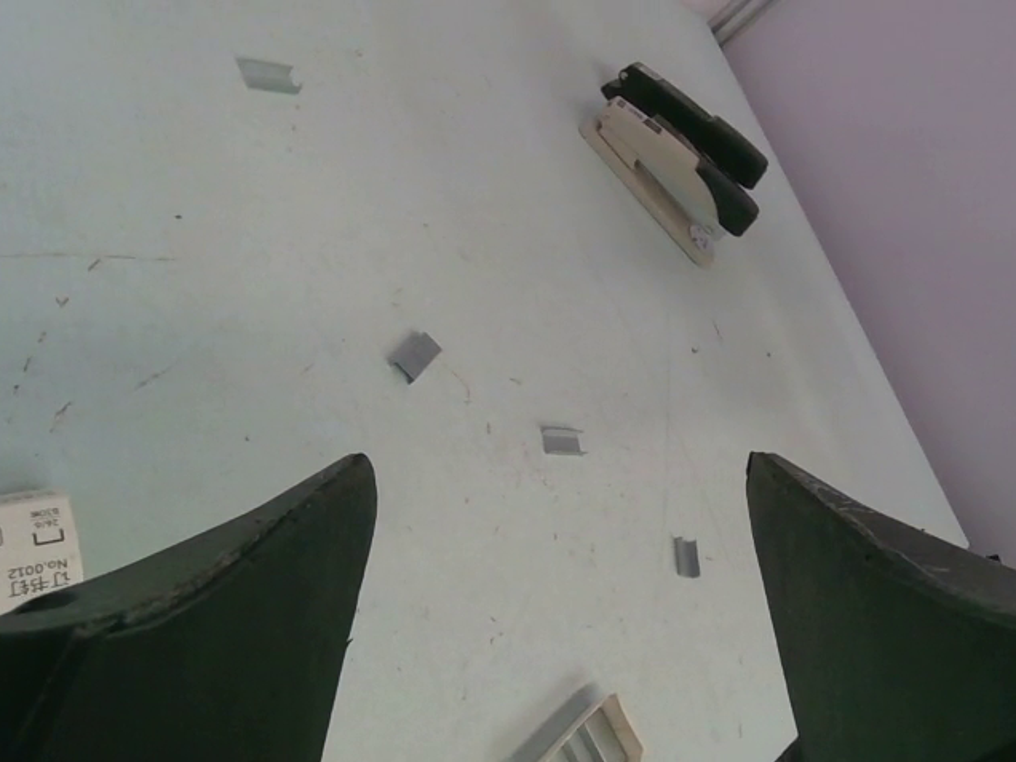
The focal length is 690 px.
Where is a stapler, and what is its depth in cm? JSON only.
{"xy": [679, 155], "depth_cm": 52.4}
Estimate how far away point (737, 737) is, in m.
0.37
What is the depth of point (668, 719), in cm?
34.2
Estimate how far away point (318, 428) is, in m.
0.28
